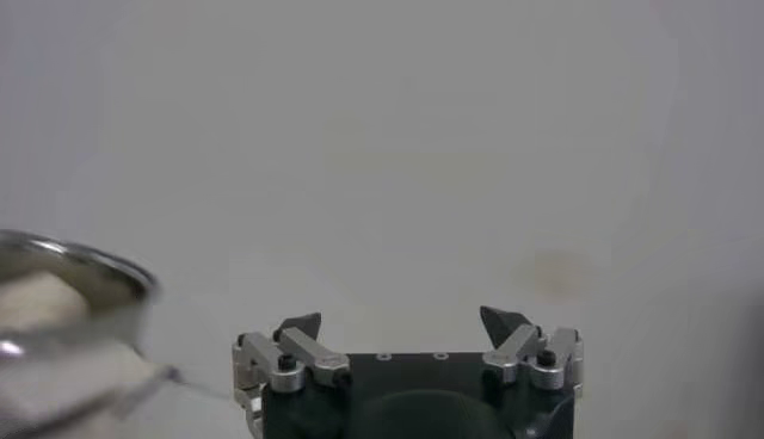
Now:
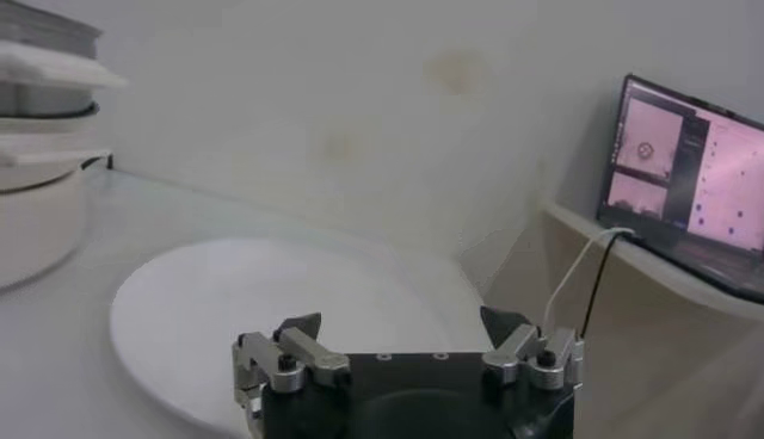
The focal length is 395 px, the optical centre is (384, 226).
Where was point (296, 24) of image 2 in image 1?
[371, 232]
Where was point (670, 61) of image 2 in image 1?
out of view
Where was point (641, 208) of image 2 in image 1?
out of view
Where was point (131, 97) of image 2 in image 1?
[206, 307]
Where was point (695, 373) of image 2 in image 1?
out of view
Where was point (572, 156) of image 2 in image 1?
[734, 373]
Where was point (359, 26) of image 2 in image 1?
[438, 231]
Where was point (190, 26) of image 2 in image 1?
[268, 239]
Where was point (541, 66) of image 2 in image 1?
[663, 260]
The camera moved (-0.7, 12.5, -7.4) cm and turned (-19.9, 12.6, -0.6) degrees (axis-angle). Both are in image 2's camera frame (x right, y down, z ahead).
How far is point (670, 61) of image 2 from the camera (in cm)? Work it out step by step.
Same point in image 1: out of view, so can't triangulate
Depth by eye ≈ 69.0 cm
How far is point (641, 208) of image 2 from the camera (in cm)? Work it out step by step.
Same point in image 1: out of view, so can't triangulate
Depth by eye ≈ 66.2 cm
